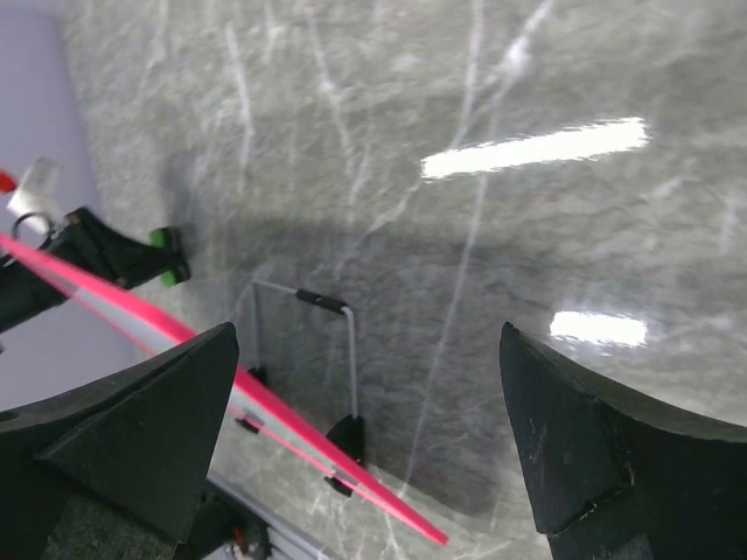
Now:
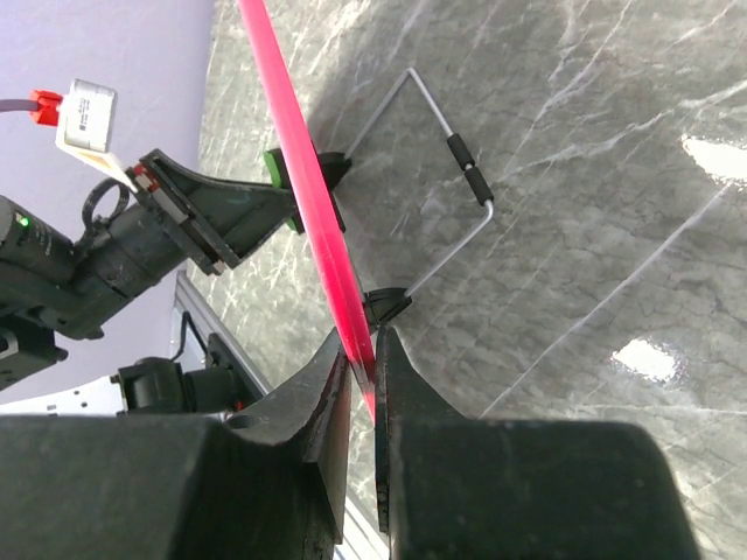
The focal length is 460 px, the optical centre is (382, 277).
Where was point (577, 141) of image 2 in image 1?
[382, 211]
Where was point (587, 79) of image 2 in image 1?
[369, 166]
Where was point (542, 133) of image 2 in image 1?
[358, 213]
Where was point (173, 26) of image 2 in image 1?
hidden
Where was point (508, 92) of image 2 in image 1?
[326, 191]
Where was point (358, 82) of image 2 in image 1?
[226, 214]
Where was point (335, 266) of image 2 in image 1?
moved
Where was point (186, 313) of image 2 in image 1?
hidden
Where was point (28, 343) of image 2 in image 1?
moved
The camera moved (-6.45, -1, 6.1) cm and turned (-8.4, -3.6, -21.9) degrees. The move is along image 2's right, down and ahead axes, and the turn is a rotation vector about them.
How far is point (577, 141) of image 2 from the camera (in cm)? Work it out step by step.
Match in image 1: (382, 211)
Lens distortion: small
Without the rotation = (382, 211) rotated by (8.4, 3.6, 21.9) degrees = (449, 152)
Parallax in x = 449 - 577 = -128 px
Pixels from centre = 449 - 382 = 67 px
Depth = (focal length * move right - pixels from centre * move ahead) / parallax = (460 * (-6.45) - 67 * 6.1) / (-128) = (-2967 - 408.7) / (-128) = -3375.7 / (-128) = 26.4 cm
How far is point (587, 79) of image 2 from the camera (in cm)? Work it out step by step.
Match in image 1: (369, 166)
Lens distortion: small
Without the rotation = (369, 166) rotated by (8.4, 3.6, 21.9) degrees = (455, 102)
Parallax in x = 455 - 587 = -132 px
Pixels from centre = 455 - 382 = 73 px
Depth = (focal length * move right - pixels from centre * move ahead) / parallax = (460 * (-6.45) - 73 * 6.1) / (-132) = (-2967 - 445.3) / (-132) = -3412.3 / (-132) = 25.9 cm
